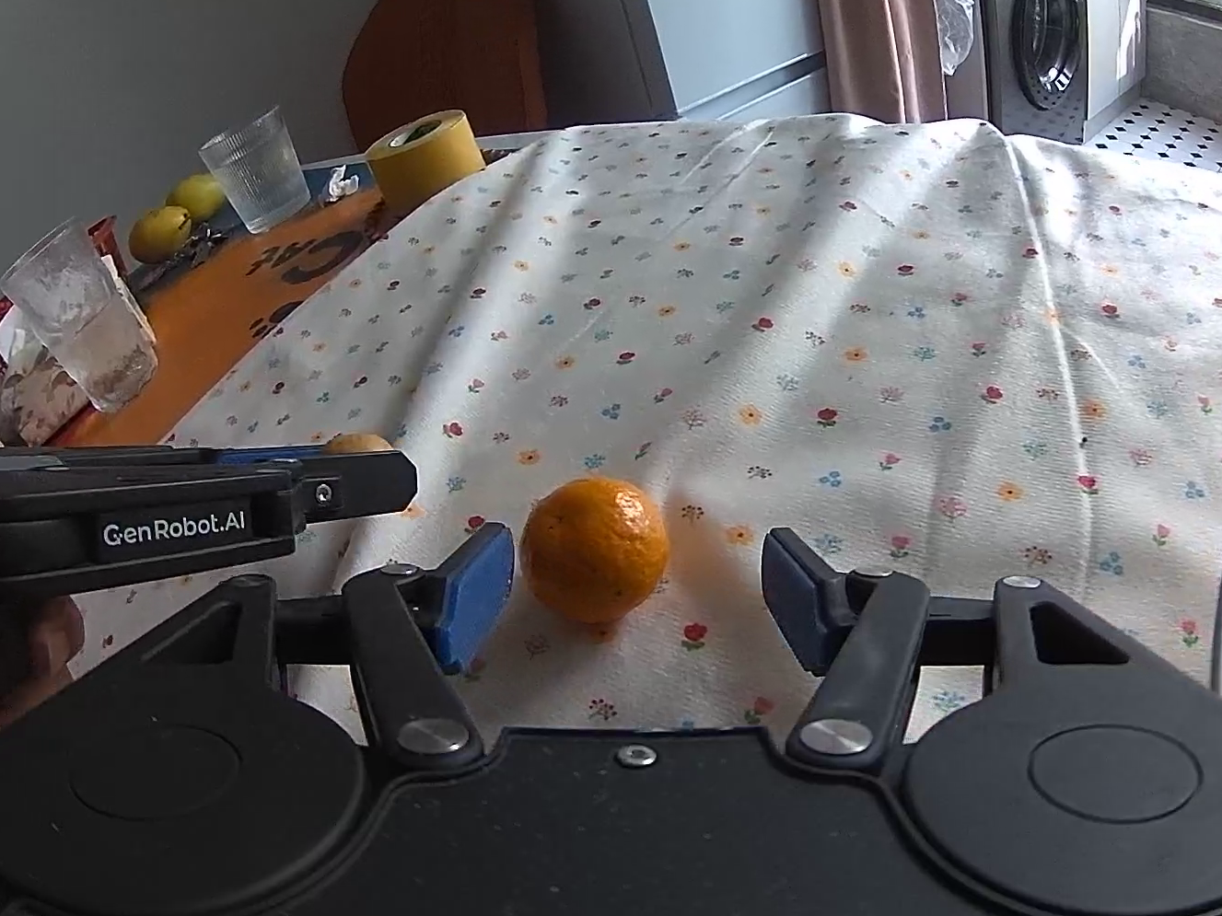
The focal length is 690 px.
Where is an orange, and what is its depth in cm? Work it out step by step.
Location: (596, 550)
Edge pixels: (535, 595), (655, 502)
Apparent span = √((655 - 535)² + (595 - 502)²) = 152 px
Actual span ≈ 4.0 cm
Distance from the camera = focal length × actual span / apparent span = 690 × 4.0 / 152 = 18.2 cm
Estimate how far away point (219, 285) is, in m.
0.485
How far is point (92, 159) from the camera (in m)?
0.860
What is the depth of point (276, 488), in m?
0.133
